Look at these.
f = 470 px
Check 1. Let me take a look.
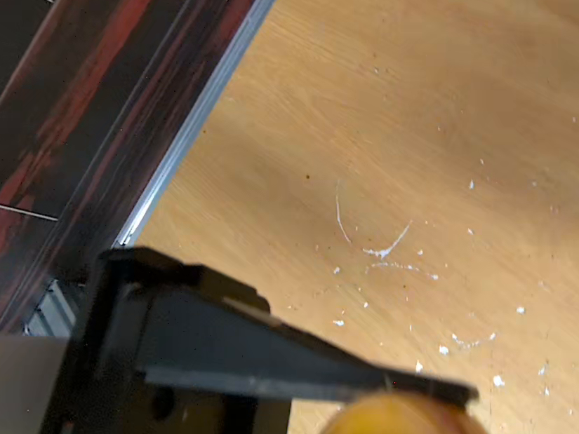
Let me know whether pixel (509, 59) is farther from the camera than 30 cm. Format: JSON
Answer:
{"estimate": true}
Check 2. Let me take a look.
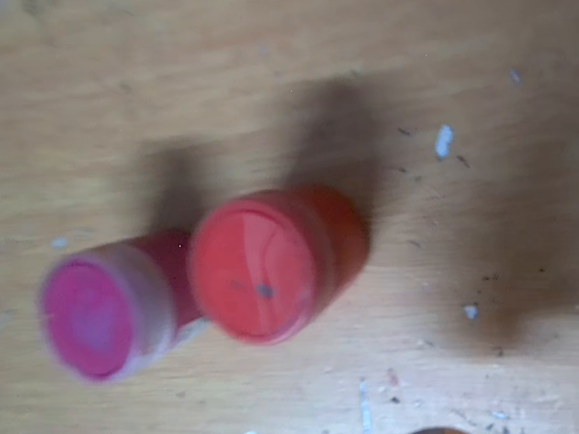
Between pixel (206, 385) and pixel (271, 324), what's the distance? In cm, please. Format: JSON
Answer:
{"estimate_cm": 6.7}
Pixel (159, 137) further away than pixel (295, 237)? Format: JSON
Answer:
{"estimate": true}
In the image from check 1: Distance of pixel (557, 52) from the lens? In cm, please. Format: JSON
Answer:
{"estimate_cm": 34.7}
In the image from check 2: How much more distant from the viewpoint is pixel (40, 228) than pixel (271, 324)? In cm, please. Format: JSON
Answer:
{"estimate_cm": 7.6}
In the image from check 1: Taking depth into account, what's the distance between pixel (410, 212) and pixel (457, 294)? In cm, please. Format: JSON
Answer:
{"estimate_cm": 8.2}
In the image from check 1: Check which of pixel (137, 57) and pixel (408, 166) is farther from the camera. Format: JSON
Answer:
{"estimate": "pixel (137, 57)"}
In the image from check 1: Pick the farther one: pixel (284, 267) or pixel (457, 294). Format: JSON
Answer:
{"estimate": "pixel (284, 267)"}
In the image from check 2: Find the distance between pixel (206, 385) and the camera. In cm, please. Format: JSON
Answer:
{"estimate_cm": 16.6}
